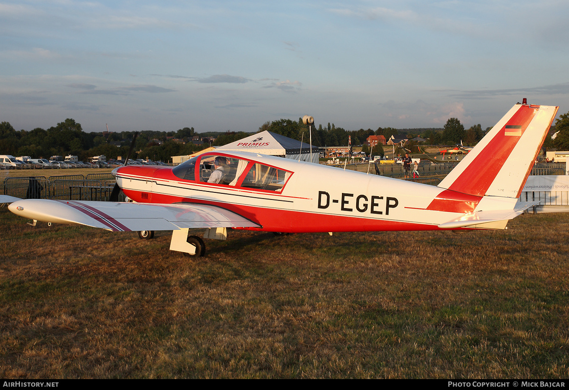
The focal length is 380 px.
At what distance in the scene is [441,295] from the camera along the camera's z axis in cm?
517

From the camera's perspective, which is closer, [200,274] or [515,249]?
[200,274]

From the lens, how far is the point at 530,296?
16.4 feet

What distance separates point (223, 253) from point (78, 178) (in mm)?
27998

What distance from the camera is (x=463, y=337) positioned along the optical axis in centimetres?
391

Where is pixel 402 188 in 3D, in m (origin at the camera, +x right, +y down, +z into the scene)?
(2.02, -0.11, 6.52)

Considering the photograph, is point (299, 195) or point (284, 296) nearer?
point (284, 296)

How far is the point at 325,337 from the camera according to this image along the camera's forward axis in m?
4.03

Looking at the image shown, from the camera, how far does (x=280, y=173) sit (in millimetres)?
7262

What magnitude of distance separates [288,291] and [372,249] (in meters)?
3.12

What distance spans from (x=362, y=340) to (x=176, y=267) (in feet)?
13.4

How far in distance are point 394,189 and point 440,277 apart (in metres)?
1.59

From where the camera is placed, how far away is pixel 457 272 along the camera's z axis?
20.4 ft

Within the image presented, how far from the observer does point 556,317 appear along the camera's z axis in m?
4.33

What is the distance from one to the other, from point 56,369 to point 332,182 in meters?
4.85

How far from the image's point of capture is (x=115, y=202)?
6.89 meters

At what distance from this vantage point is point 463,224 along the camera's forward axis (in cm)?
580

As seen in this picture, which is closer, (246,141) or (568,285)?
(568,285)

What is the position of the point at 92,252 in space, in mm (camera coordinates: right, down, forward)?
(-4003, 1207, 7957)

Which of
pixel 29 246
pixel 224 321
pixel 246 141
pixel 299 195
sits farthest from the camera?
pixel 246 141

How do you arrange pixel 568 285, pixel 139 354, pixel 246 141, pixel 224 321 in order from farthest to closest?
pixel 246 141 → pixel 568 285 → pixel 224 321 → pixel 139 354

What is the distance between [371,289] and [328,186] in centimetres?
209

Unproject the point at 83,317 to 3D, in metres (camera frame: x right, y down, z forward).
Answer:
(-2.45, 1.49, 4.64)
